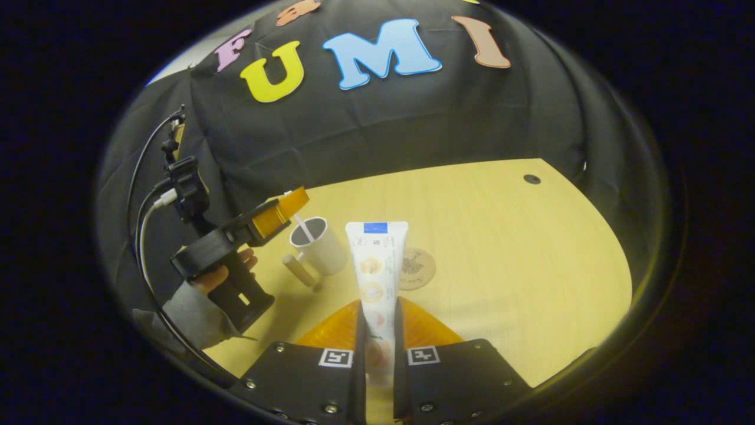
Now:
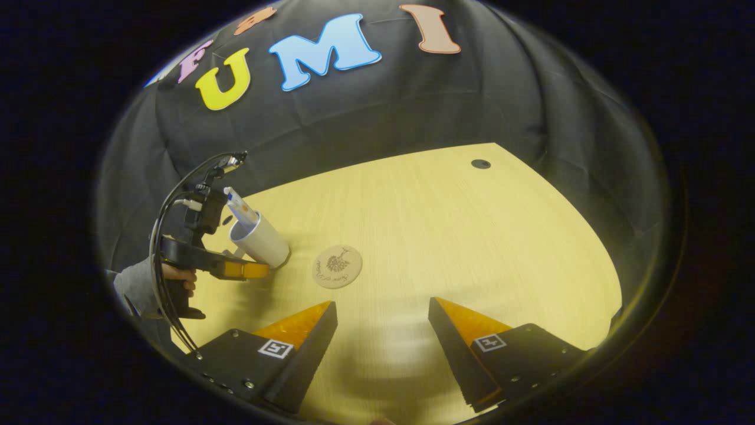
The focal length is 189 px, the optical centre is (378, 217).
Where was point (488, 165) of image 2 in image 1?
[538, 181]
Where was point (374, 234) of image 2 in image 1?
[443, 240]
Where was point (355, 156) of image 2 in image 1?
[412, 161]
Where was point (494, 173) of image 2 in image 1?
[543, 189]
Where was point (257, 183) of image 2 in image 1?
[306, 180]
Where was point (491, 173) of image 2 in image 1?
[541, 188]
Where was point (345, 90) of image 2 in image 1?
[406, 94]
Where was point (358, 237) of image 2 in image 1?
[428, 242]
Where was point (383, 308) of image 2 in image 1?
[454, 309]
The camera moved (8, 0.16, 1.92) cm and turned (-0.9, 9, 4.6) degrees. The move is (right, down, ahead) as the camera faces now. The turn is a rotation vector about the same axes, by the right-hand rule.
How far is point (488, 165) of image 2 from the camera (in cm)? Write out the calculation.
In image 1: (538, 181)
Lens distortion: too large to triangulate
Depth by eye ≈ 44.6 cm
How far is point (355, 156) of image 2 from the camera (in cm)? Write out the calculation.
In image 1: (412, 161)
Lens distortion: too large to triangulate
Depth by eye ≈ 64.3 cm
